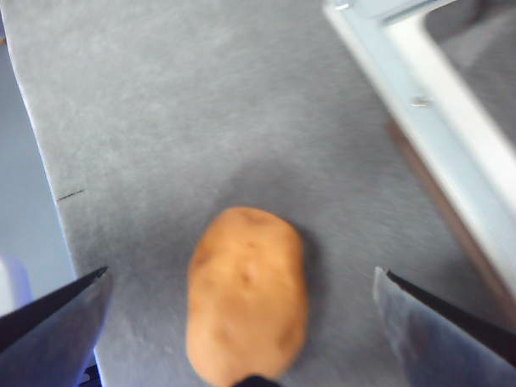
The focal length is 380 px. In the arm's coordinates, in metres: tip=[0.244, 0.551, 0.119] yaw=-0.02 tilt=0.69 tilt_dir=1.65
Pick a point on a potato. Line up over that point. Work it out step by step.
Potato: at (246, 293)
Spot straight below the gripper: (257, 289)
Offset right in the image ≈ -0.005 m
Offset up in the image ≈ -0.002 m
Image right, in the arm's axes = (cos(yaw), sin(yaw)) = (cos(-0.02), sin(-0.02)) = (1.000, -0.020)
Image up, in the arm's axes = (-sin(yaw), cos(yaw)) = (0.020, 1.000)
Move = offset right × image right + offset up × image up = -0.005 × (1.000, -0.020) + (-0.002) × (0.020, 1.000) = (-0.005, -0.002) m
New position = tip + move = (0.244, 0.551) + (-0.005, -0.002) = (0.239, 0.549) m
Length of the move = √((-0.005)² + (-0.002)²) = 0.005 m
Already lined up (within 0.02 m)? 0.005 < 0.02, so yes
